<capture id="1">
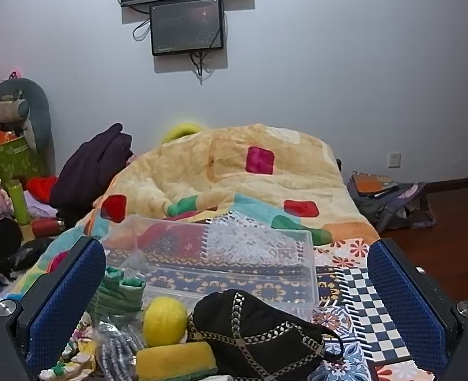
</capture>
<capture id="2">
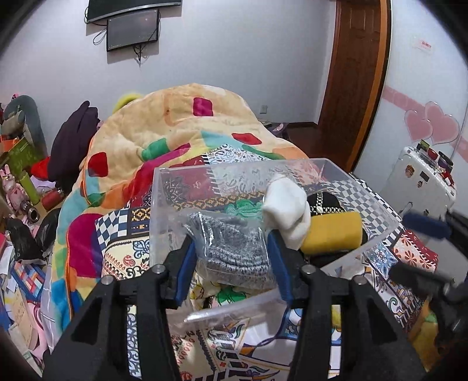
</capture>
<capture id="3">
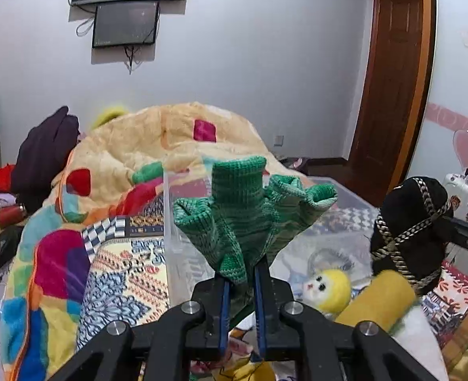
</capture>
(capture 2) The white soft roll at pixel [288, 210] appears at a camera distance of 11.7 cm.
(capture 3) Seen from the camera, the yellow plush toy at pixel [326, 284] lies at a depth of 15.9 cm.
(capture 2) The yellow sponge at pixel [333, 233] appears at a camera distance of 14.3 cm.
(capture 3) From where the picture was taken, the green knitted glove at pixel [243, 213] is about 9.6 cm away.
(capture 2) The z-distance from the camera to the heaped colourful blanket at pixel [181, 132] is 52.5 cm.
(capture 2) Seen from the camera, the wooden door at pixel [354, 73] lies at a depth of 129.9 cm.
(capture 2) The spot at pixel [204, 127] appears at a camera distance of 56.7 cm.
